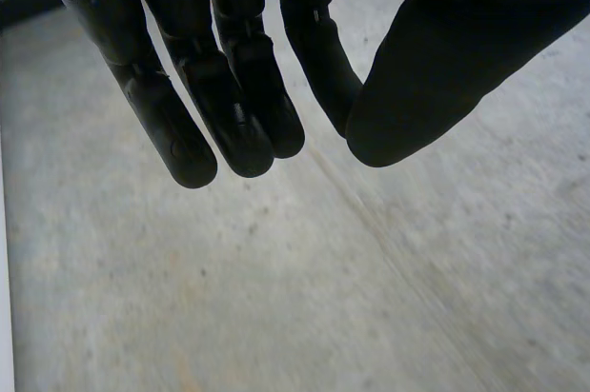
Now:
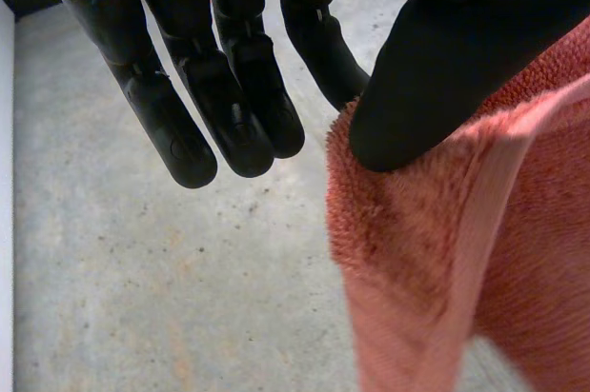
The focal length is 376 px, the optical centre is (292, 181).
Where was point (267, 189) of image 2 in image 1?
[266, 210]
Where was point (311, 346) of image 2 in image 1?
[317, 368]
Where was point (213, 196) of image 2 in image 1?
[212, 217]
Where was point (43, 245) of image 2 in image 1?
[39, 271]
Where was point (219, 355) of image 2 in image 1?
[227, 380]
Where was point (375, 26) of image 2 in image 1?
[365, 39]
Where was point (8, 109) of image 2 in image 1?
out of view
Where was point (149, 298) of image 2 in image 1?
[152, 324]
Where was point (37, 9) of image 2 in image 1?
[20, 21]
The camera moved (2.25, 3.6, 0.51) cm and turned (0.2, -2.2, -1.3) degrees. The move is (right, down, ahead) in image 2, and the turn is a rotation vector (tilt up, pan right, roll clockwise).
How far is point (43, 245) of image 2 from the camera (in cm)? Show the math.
Same point in image 1: (39, 271)
Lens distortion: small
Corrected for the turn = (39, 271) rotated by (-0.2, 2.2, 1.3) degrees = (57, 265)
Disparity in y = 265 - 245 = 20 px
Pixels from centre = 265 - 181 = 84 px
Depth = (focal length × move down - pixels from centre × move ahead) / disparity = (376 × 3.6 - 84 × 0.51) / 20 = (1353.6 - 42.84) / 20 = 1310.76 / 20 = 65.5 cm
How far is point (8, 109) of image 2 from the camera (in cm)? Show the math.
Same point in image 1: out of view, so can't triangulate
Estimated depth ≈ 83.0 cm
